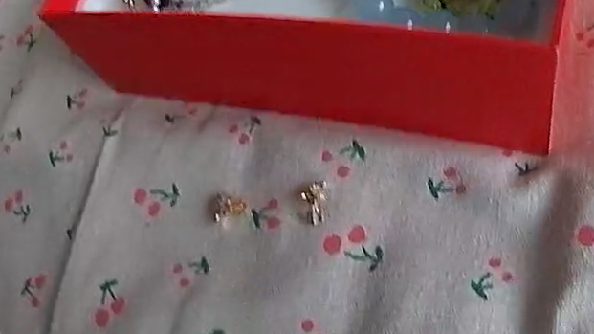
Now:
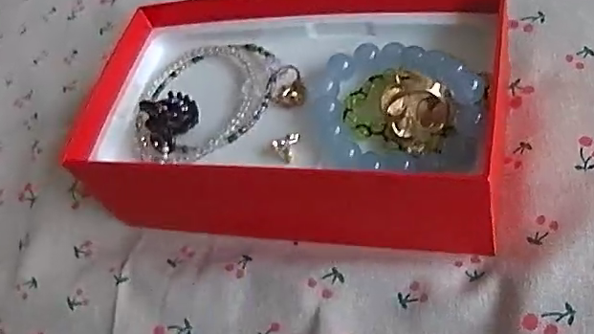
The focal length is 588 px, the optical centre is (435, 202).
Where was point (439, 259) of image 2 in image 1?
[482, 148]
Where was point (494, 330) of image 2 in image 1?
[541, 240]
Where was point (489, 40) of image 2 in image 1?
out of view
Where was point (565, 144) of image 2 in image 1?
out of view
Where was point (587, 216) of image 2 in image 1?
out of view
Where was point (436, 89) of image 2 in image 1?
out of view
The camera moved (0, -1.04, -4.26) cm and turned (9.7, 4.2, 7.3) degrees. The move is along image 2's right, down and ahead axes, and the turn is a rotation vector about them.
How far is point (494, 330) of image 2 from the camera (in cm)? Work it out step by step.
In image 1: (541, 240)
Lens distortion: small
With the camera's turn undone = (541, 240) rotated by (-9.7, -4.2, -7.3) degrees = (509, 329)
Disparity in x = 509 - 494 = 15 px
Pixels from centre = 509 - 435 = 74 px
Depth = (focal length · move right - pixels from centre · move ahead) / disparity = (588 · 0 - 74 · (-4.26)) / 15 = (0 - (-315.24)) / 15 = 315.24 / 15 = 21.0 cm
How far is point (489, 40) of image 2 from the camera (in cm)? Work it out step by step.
In image 1: out of view, so can't triangulate
Depth by eye ≈ 22.6 cm
